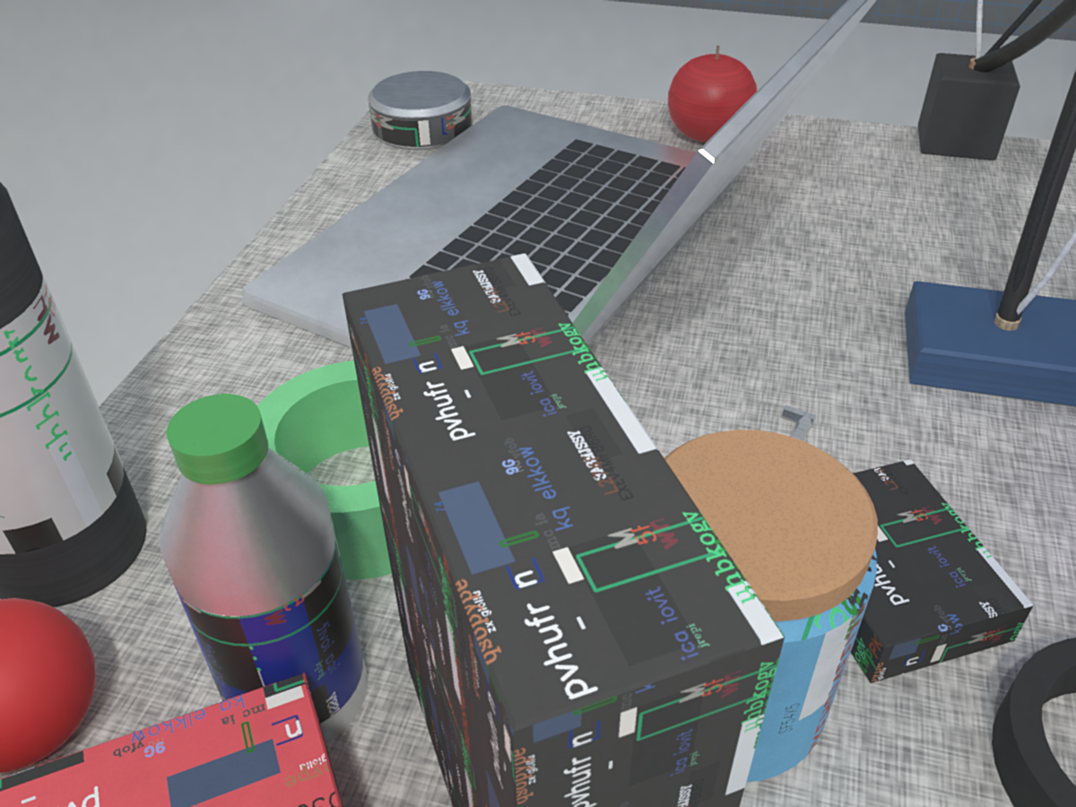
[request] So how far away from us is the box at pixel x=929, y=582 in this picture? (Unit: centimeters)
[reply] Approximately 42.4 centimeters
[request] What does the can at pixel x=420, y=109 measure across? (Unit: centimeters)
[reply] Approximately 8.2 centimeters
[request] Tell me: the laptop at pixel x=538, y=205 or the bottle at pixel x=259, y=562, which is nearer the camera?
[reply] The bottle
